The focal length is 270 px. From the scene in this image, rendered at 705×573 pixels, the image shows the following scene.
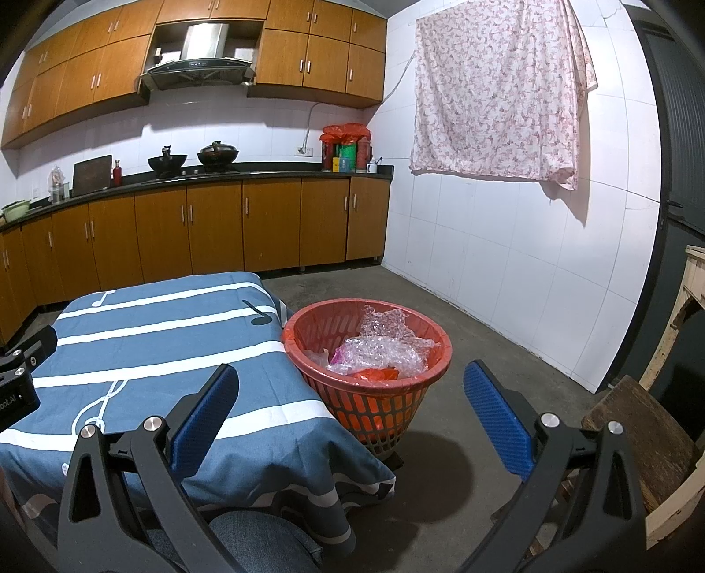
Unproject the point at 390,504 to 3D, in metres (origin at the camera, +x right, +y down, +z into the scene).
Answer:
(0.097, 0.564, 0.531)

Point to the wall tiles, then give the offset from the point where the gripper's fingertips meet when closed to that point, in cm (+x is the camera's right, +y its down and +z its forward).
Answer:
(502, 251), offset (82.3, -23.1, 119.7)

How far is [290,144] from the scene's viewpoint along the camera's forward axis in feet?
6.97

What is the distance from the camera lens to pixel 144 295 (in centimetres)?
50.2

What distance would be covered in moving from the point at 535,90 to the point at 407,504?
1778 mm

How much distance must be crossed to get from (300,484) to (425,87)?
2167 millimetres

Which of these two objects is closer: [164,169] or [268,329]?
[268,329]

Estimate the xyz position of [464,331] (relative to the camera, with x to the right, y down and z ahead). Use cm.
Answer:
(62.5, 25.2, 142.6)

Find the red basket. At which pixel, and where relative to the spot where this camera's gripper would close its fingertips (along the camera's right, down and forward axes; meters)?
(378,406), offset (0.035, 0.135, 0.234)

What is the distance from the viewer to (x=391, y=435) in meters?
0.43

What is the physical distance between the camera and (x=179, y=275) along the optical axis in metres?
1.59

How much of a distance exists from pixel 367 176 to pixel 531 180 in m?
1.25

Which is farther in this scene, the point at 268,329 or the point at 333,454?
the point at 268,329

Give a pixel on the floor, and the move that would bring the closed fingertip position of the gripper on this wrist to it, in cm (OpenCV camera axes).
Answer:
[485,352], offset (67.3, 29.8, 110.7)

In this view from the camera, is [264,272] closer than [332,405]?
No

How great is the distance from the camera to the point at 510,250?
4.225 ft

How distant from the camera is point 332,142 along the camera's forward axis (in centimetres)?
215.0

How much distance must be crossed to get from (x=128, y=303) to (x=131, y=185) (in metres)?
1.38

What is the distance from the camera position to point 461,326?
1.48 metres

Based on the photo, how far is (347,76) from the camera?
1749 millimetres
